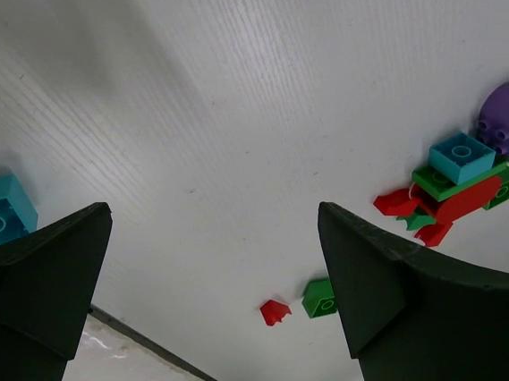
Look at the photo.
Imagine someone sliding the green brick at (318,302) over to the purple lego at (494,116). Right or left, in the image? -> right
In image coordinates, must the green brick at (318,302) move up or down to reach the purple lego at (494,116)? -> up
